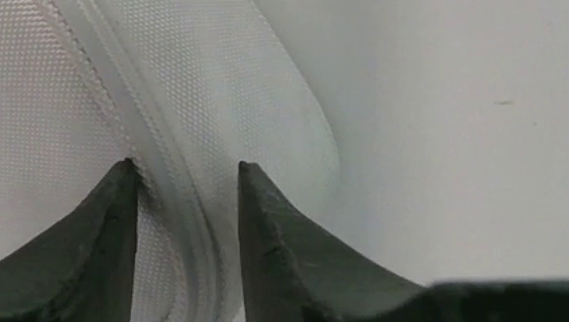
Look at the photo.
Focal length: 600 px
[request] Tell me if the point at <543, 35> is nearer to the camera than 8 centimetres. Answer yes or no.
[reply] No
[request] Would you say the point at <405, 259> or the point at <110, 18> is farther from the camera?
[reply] point at <405, 259>
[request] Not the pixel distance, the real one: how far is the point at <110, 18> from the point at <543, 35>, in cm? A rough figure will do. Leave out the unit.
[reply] 12
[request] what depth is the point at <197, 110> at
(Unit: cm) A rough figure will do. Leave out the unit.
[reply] 15
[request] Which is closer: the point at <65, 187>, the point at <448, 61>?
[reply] point at <65, 187>
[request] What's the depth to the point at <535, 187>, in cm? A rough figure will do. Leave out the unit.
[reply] 20
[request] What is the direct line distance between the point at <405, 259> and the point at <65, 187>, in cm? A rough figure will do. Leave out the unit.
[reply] 13
